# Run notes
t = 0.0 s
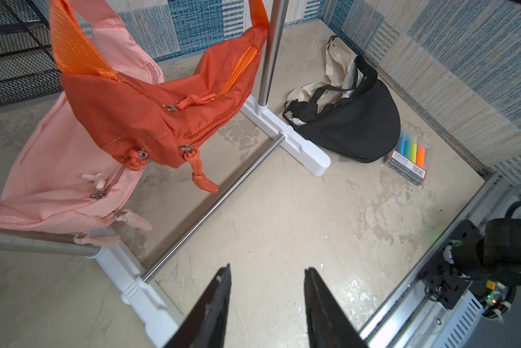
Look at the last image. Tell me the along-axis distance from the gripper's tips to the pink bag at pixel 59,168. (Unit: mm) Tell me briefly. 155 millimetres more.
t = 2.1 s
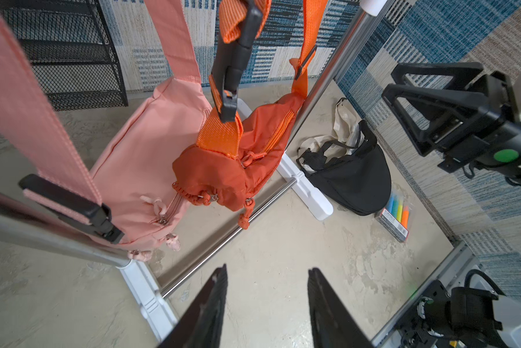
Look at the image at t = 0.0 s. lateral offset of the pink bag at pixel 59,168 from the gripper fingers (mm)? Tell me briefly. Roughly 262 millimetres left.
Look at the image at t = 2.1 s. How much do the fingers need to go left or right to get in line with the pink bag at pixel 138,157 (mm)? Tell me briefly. About 203 millimetres left, I think.
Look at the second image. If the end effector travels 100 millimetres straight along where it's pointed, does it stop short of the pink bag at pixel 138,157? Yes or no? Yes.
